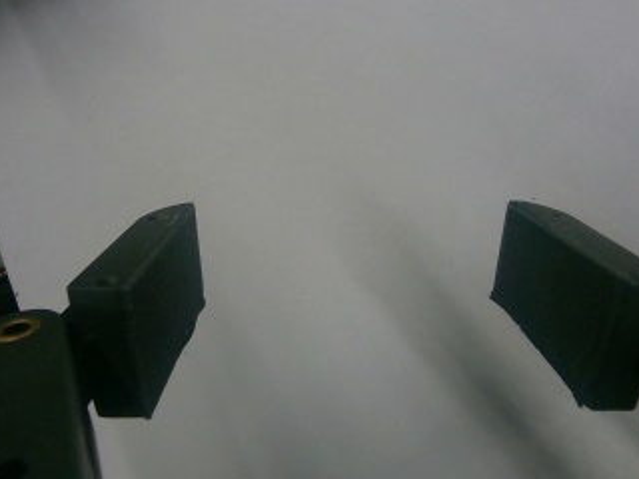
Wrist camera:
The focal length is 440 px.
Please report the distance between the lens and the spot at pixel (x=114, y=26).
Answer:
That's 26.9 centimeters.
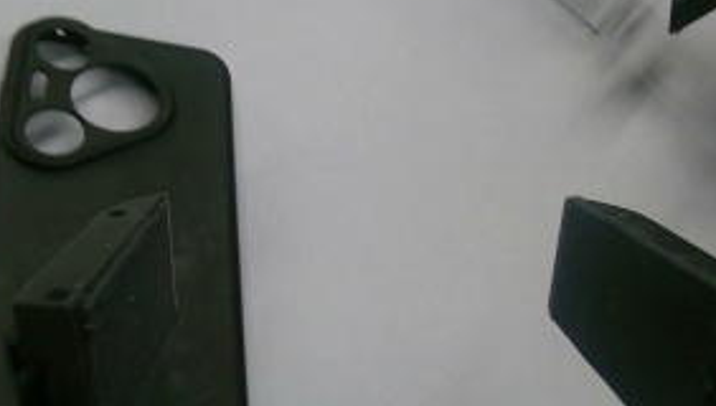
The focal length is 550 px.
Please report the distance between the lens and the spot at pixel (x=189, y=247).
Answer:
That's 16.9 centimeters.
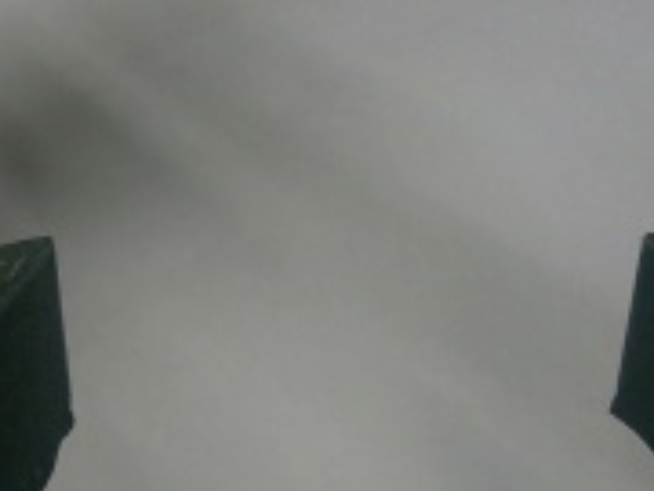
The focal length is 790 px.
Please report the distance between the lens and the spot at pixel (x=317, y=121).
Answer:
That's 23.1 centimeters.
